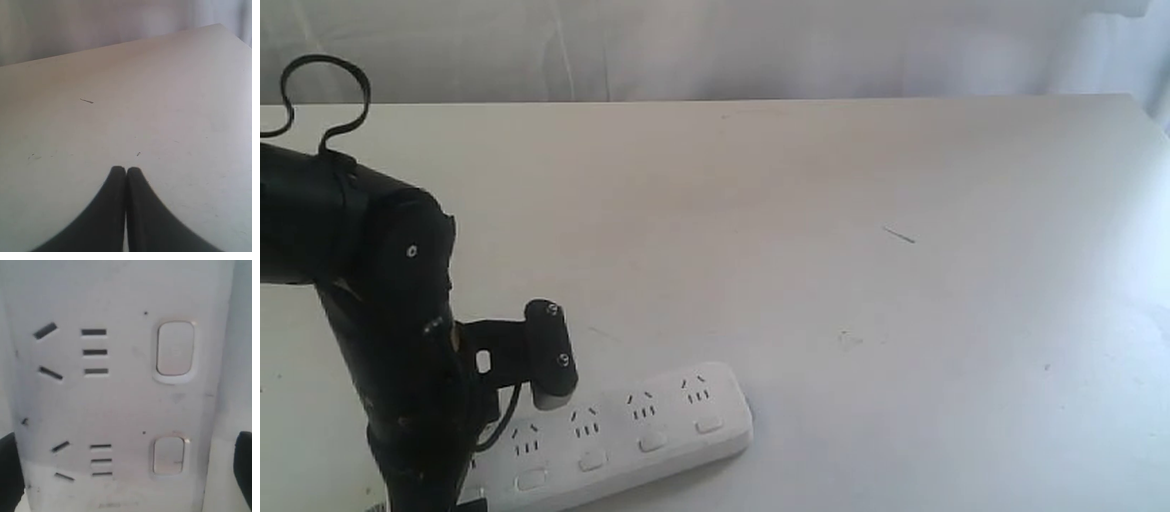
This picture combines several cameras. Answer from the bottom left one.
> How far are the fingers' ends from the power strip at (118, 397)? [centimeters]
About 4.2 centimeters from the power strip at (118, 397).
